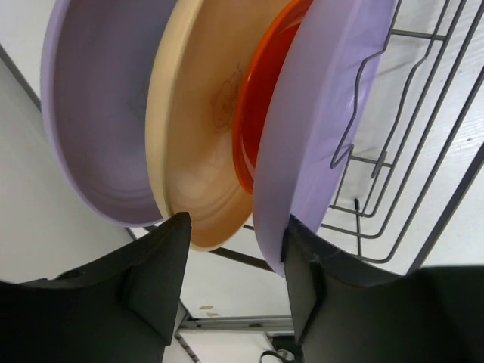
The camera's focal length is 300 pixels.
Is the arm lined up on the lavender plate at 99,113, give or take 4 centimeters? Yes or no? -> No.
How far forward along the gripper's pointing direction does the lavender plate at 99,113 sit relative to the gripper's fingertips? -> 6.0 centimeters.
